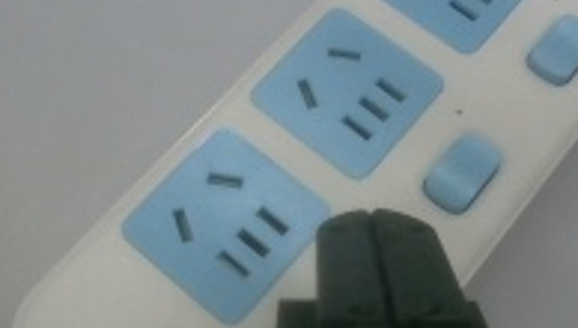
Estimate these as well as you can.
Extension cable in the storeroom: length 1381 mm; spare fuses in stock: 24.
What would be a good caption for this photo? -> A robot gripper held over a white power strip with blue sockets and switches.
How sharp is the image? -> It is a little soft and grainy, with fine details slightly blurred.
Report the depth value at the strip near (338,144). -> approx. 14.8 centimeters
Looking at this photo, what's the depth of the switch near (463,171)? -> approx. 14.4 centimeters
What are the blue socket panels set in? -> They are set in the white body of the power strip.
Please compute the straight-line distance between the strip near (338,144) and pixel (326,70). -> approx. 2.0 centimeters
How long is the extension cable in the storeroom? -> The extension cable in the storeroom is 1381 mm long.
